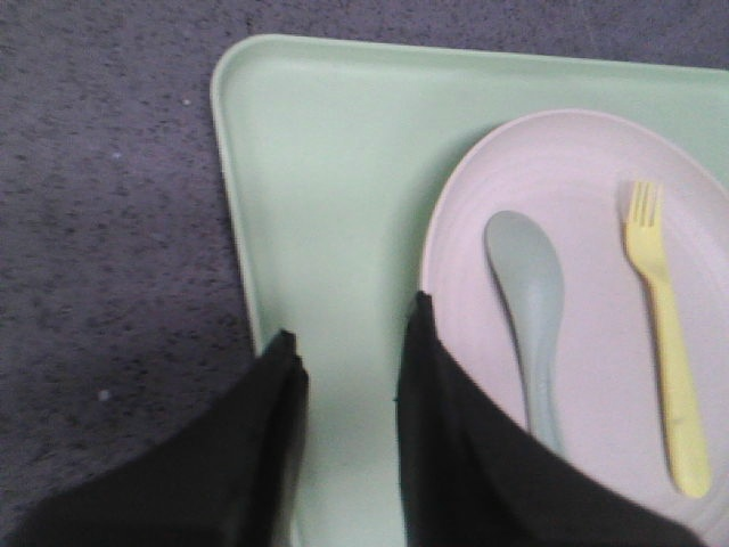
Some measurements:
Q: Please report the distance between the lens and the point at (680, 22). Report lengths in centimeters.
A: roughly 40.0 centimeters
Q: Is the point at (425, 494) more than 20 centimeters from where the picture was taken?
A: no
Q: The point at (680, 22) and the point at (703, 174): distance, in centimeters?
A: roughly 16.4 centimeters
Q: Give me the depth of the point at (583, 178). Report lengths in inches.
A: roughly 11.7 inches
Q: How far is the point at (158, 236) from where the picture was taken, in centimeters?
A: roughly 21.2 centimeters
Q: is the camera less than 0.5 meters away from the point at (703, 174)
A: yes
